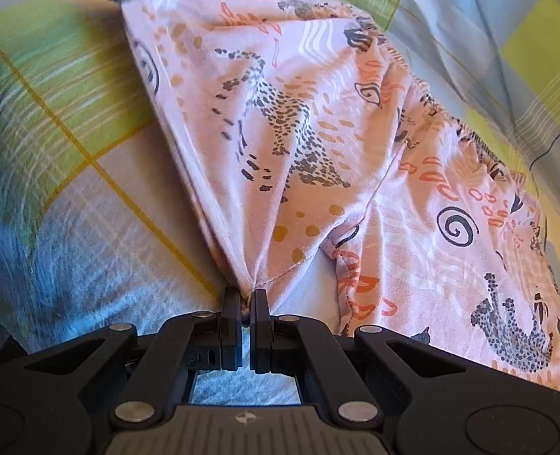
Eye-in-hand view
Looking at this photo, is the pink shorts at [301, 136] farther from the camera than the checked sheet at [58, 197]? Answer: Yes
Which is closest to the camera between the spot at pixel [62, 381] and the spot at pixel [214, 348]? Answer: The spot at pixel [62, 381]
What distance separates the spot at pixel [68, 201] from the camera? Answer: 6.5 inches
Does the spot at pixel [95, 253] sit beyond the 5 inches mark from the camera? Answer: Yes
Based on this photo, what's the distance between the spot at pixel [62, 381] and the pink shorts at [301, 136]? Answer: 7.2 inches
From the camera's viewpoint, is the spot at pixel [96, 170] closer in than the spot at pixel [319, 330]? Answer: No
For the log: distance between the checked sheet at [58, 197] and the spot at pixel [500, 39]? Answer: 22.4 inches
